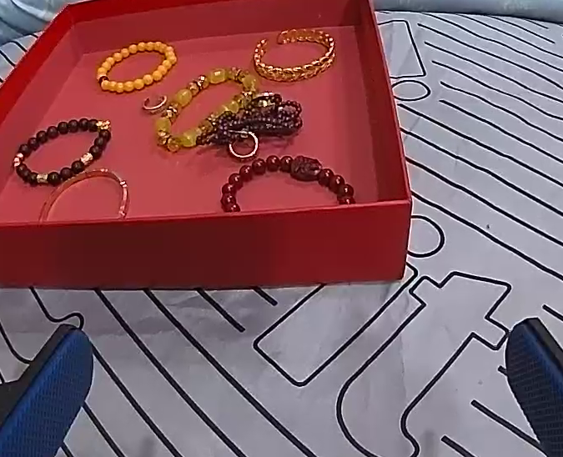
Input: Is the gap between the camera and the spot at 2,313 smaller than 14 cm? Format: JSON
Output: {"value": false}
Input: Say how much deeper the spot at 22,218 sits than the spot at 456,322. In cm, please. Format: JSON
Output: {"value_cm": 7.1}
Input: How far away does the spot at 336,347 sit from the point where this was shot? In cm, please. Format: JSON
Output: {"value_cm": 20.8}
Input: Does the spot at 419,182 or the spot at 36,420 sit farther from the camera? Format: JSON
Output: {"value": "spot at 419,182"}
